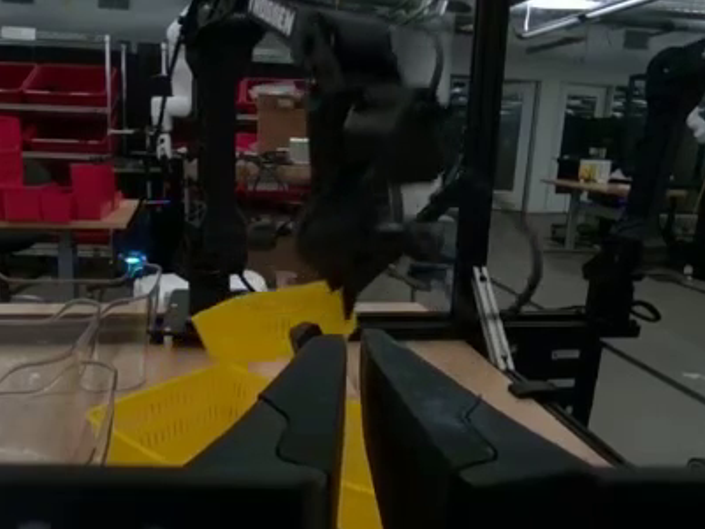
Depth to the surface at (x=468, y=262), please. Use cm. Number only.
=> 77.2
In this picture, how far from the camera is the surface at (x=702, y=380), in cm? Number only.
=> 288.2
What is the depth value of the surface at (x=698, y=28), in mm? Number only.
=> 4830
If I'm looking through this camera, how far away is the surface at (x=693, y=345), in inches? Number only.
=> 132.4
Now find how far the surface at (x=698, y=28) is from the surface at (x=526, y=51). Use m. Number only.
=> 1.422
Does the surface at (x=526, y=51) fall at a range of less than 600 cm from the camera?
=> yep
